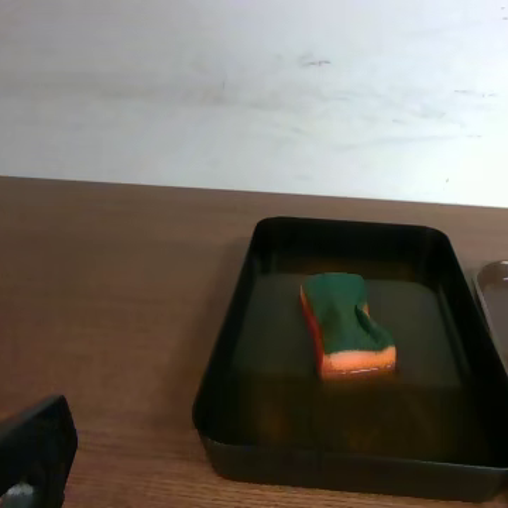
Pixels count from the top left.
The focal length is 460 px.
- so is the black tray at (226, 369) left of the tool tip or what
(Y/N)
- Y.
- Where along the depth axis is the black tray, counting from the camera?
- The camera is 33.1 cm from the black tray.
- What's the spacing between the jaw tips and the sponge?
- That's about 25.0 cm.
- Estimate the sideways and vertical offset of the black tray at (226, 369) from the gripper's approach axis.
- It's 5.5 cm to the left and 14.7 cm down.
